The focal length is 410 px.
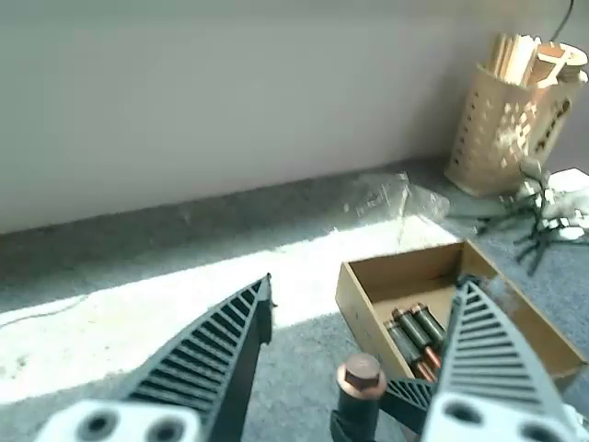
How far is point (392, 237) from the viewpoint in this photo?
51.6 cm

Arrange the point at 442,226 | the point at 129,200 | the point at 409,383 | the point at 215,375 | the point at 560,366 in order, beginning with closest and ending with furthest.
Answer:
1. the point at 215,375
2. the point at 409,383
3. the point at 560,366
4. the point at 129,200
5. the point at 442,226

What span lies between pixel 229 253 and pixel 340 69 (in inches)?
10.52

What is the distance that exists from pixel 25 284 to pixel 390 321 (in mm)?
353

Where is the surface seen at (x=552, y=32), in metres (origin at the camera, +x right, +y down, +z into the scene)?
(0.403, -0.293, 0.645)

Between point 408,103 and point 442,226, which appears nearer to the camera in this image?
point 442,226

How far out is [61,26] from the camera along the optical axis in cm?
37.0

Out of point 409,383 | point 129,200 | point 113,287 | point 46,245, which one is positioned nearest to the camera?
point 409,383

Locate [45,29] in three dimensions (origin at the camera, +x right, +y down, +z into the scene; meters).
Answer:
(-0.220, -0.169, 0.367)

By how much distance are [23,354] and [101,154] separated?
8.45 inches

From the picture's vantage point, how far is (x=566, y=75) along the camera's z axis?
1.784ft

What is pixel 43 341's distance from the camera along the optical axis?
14.07 inches

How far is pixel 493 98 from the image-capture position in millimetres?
538

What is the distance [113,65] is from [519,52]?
49.3 cm

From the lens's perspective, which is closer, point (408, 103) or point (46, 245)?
point (46, 245)

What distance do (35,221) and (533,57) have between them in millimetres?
639

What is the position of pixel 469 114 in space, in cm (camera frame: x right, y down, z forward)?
(24.5, -14.8, 58.1)

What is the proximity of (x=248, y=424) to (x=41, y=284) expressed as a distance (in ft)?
0.811

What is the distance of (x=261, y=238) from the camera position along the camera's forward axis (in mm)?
490

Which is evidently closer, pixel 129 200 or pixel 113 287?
pixel 113 287

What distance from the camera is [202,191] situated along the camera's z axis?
538 mm

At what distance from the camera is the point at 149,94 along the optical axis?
43.9cm

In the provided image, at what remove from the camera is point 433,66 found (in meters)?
0.583
